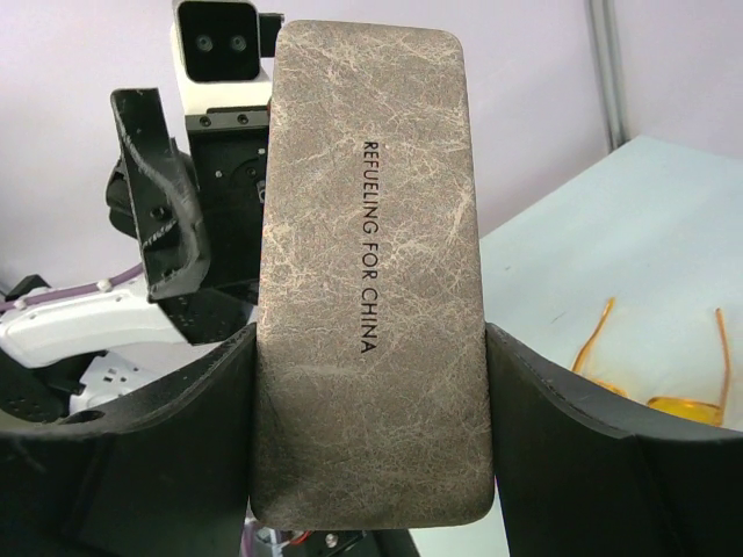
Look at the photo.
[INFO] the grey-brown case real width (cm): 6.4
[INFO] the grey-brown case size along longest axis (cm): 15.4
